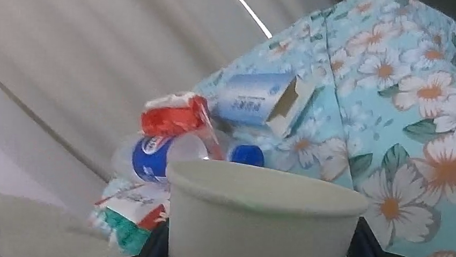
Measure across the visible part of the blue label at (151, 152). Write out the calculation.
Real span ~ 5.4 cm
Endpoints: (146, 180), (155, 136)
Span in the image = sqrt((155 - 146)**2 + (180 - 136)**2) = 45 px
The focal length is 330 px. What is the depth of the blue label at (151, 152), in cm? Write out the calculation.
Depth = focal length * real span / span in the image = 330 * 5.4 / 45 = 39.6 cm
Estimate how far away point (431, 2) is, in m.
0.91
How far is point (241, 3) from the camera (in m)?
1.11
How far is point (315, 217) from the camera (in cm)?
8.1
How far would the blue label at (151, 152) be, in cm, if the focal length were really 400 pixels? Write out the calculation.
Depth = focal length * real span / span in the image = 400 * 5.4 / 45 = 48.0 cm
